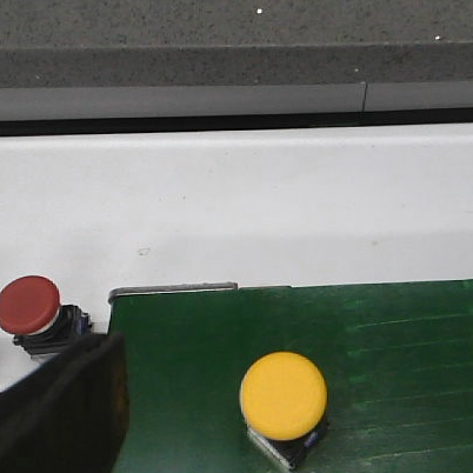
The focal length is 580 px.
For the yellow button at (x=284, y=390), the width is 1.6 in.
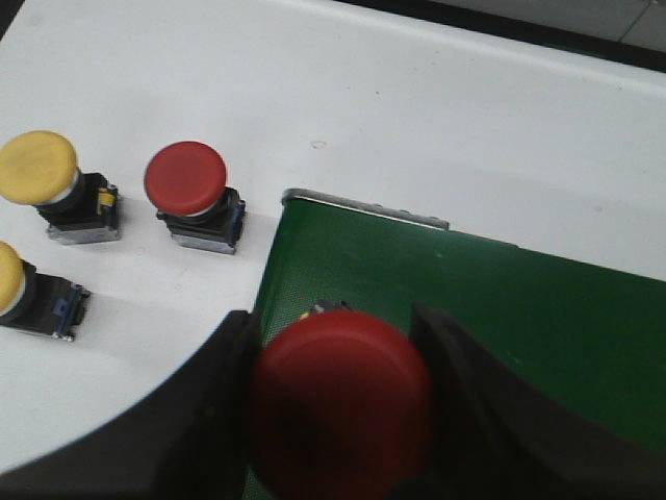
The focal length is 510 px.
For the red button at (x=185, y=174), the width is 1.5 in.
